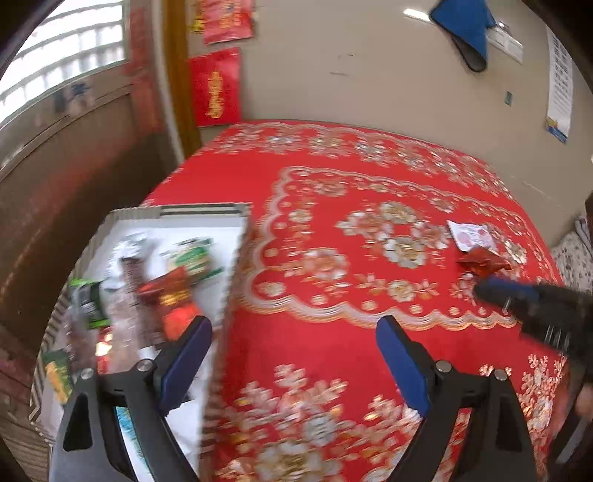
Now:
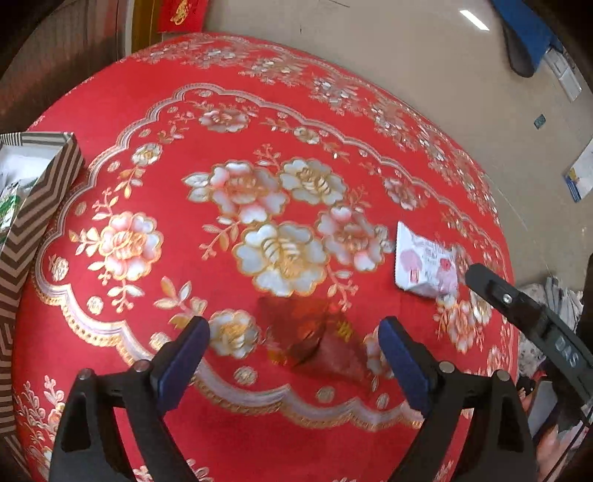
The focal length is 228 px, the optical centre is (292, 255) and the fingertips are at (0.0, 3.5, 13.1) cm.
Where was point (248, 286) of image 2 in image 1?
[397, 267]
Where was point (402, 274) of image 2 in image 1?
[462, 245]
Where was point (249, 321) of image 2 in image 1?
[406, 282]
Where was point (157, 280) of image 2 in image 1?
[353, 276]
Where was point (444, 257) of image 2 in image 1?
[479, 229]
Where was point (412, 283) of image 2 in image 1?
[469, 247]
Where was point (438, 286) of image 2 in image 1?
[483, 244]
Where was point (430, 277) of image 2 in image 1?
[477, 241]
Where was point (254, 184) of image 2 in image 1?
[373, 221]
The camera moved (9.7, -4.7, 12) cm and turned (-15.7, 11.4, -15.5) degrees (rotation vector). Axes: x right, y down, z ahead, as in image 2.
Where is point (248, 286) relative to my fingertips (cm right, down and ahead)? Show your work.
Match in image 1: (397, 267)
Lens distortion: too large to triangulate
Depth by eye: about 13.4 cm
Right of the camera = (x - centre x) * depth / focal length = (248 - 292) * 13.4 / 228 = -2.6 cm
Down from the camera = (y - centre y) * depth / focal length = (286 - 255) * 13.4 / 228 = 1.8 cm
From the fingertips = (right, down, depth) - fingertips = (-2.6, 1.8, 13.4) - (0.0, 3.5, 13.1) = (-2.6, -1.7, 0.3) cm
If I closed now, would that point be between the fingertips? maybe
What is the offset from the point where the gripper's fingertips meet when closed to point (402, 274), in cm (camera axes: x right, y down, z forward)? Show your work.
Match in image 1: (462, 245)
Lens distortion: too large to triangulate
Depth by eye: about 16.6 cm
Right of the camera: about 8.7 cm
Down from the camera: about 1.6 cm
From the fingertips = (right, down, depth) - fingertips = (8.7, 1.6, 16.6) - (0.0, 3.5, 13.1) = (8.7, -1.9, 3.5) cm
If I closed now, would that point be between the fingertips? no
